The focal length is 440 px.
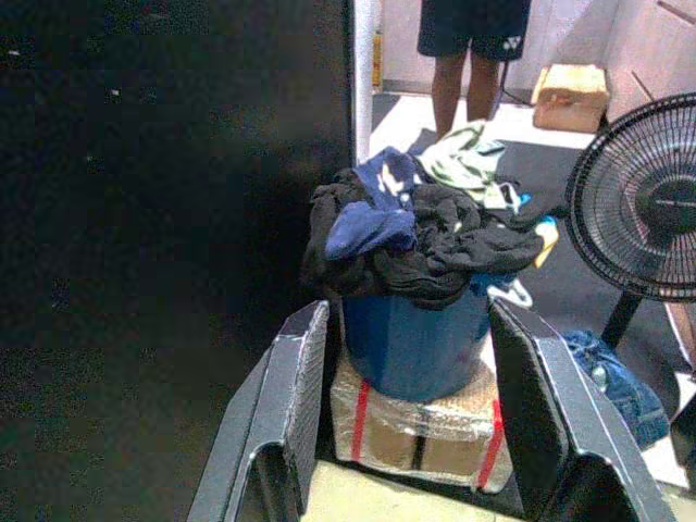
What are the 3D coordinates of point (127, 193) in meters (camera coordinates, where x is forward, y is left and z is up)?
(0.303, 0.153, 0.047)

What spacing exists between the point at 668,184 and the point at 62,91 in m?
0.839

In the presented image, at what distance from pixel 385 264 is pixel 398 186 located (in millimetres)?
252

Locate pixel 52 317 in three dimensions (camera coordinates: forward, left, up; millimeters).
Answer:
(267, 180, -34)

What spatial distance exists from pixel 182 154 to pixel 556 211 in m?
0.473

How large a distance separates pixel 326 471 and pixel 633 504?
94.1cm

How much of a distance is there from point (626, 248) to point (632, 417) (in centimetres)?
33.2

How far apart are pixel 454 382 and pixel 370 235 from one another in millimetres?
344

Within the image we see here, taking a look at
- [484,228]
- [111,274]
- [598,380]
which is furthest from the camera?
[598,380]

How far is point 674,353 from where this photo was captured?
1087mm

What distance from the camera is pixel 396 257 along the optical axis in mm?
504

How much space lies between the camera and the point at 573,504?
71 mm

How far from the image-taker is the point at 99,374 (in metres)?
0.312

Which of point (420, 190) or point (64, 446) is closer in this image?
point (64, 446)

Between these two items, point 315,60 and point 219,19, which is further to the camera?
point 315,60

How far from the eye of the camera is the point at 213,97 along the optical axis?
37.5 centimetres

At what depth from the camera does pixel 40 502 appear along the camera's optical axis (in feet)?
0.941

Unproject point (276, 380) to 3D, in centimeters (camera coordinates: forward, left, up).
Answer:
(8.1, 1.4, -2.2)

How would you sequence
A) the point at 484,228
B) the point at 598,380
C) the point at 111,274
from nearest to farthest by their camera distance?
the point at 111,274 → the point at 484,228 → the point at 598,380

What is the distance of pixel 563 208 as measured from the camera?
0.591 metres

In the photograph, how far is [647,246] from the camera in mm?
771

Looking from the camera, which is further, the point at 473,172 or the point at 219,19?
the point at 473,172

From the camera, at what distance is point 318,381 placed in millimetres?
98
